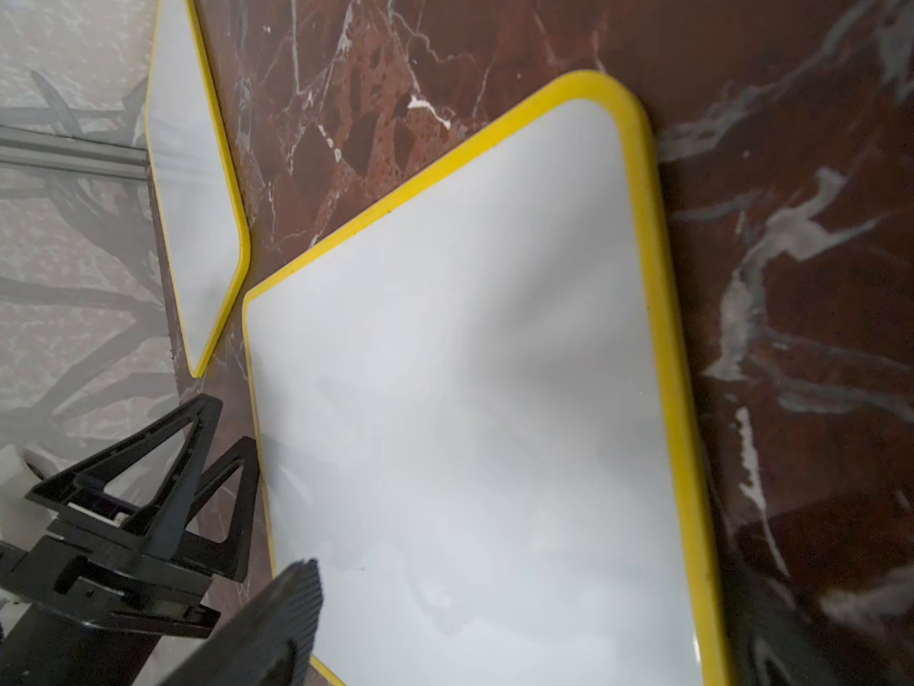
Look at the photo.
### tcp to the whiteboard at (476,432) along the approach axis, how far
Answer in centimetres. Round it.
5 centimetres

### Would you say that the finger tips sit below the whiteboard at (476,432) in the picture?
Yes

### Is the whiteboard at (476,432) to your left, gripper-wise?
Yes

